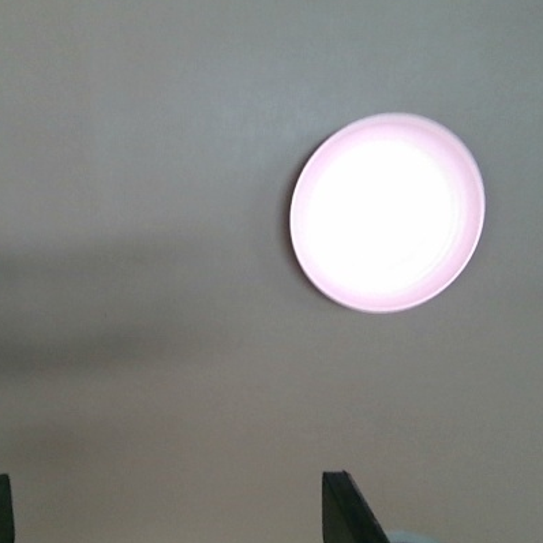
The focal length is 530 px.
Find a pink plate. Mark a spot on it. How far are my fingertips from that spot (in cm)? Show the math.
Where the fingertips would meet: pixel (167, 482), depth ~ 16.4 cm
Pink plate: pixel (388, 195), depth ~ 54.8 cm
Forward = object depth - fingertip depth = 54.8 - 16.4 = 38.4 cm
Right of the fingertips ~ 20.4 cm
Down from the fingertips ~ -15.8 cm
Distance = sqrt(forward**2 + right**2 + down**2) = sqrt(38.4**2 + 20.4**2 + (-15.8)**2) = 46.3 cm
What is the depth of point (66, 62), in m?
0.525
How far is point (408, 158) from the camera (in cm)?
54.1
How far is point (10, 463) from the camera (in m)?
0.610
